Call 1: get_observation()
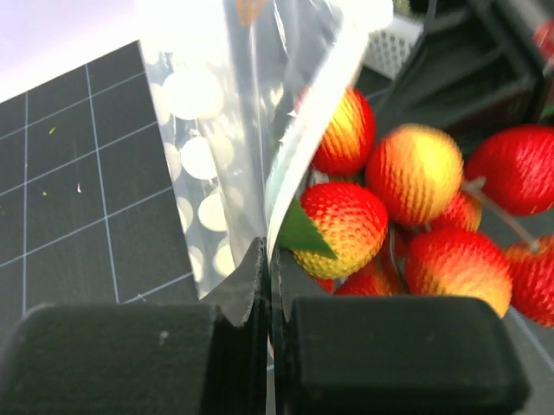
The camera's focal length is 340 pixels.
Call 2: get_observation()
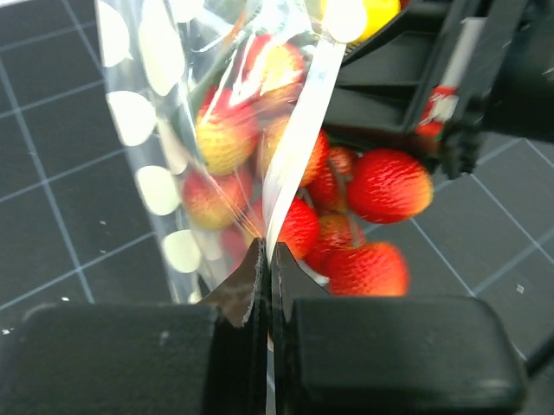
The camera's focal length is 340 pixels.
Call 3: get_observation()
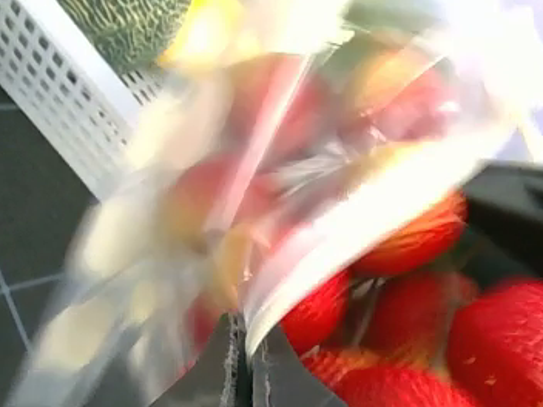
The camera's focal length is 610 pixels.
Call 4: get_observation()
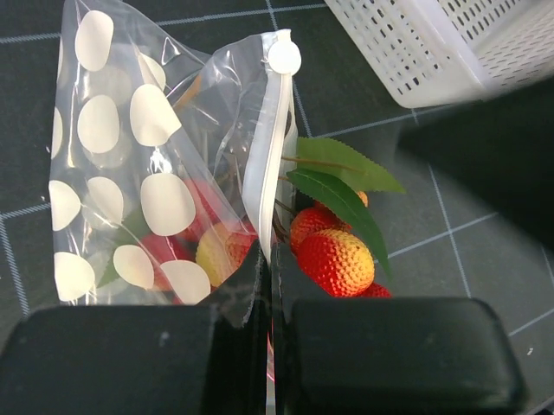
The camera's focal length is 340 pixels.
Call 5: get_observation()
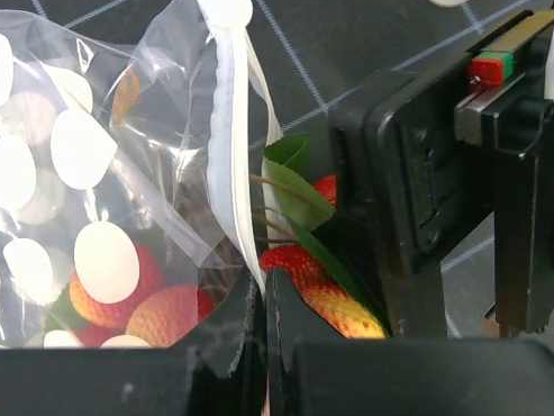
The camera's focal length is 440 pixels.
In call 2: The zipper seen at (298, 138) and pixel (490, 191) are 363mm apart.
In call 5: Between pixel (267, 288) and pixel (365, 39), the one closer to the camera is pixel (267, 288).
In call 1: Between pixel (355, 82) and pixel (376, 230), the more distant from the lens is pixel (355, 82).
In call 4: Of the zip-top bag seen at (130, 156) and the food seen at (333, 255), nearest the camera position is the food.
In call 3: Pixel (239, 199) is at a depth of 143mm.
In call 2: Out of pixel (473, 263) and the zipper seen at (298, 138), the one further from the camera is pixel (473, 263).
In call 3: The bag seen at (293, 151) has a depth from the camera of 140mm.
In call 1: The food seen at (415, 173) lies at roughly 121mm from the camera.
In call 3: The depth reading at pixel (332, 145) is 138mm.
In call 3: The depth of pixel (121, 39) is 323mm.
